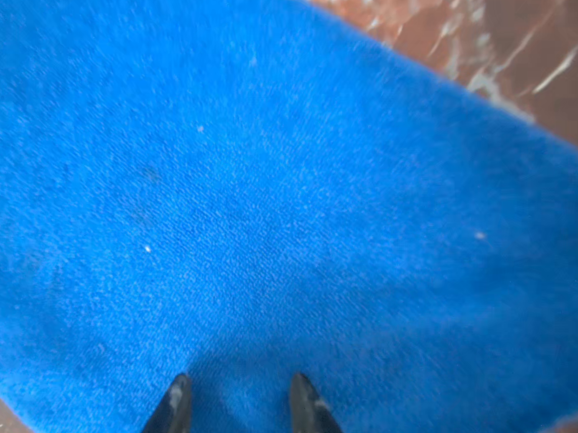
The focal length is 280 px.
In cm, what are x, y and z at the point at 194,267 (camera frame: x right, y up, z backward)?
(-3.4, -1.7, -9.6)

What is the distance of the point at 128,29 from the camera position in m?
0.097

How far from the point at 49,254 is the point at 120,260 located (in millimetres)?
29

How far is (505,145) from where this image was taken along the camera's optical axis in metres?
0.101

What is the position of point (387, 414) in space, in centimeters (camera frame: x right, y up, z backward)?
(3.1, -6.1, -9.9)

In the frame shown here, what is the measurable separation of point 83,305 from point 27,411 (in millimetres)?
48

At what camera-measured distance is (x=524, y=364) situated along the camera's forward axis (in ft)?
0.327

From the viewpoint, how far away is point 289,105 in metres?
0.099

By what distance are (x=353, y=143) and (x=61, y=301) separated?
118 millimetres

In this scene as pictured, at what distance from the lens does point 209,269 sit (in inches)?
3.77

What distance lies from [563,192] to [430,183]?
36mm

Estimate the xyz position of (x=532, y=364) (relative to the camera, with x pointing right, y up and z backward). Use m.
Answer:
(0.072, -0.042, -0.100)

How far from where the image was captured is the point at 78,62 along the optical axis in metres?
0.096

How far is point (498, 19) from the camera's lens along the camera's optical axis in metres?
0.104

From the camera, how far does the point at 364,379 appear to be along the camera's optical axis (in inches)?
3.88

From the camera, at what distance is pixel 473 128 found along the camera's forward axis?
10.1 cm

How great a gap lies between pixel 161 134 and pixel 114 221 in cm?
3.4
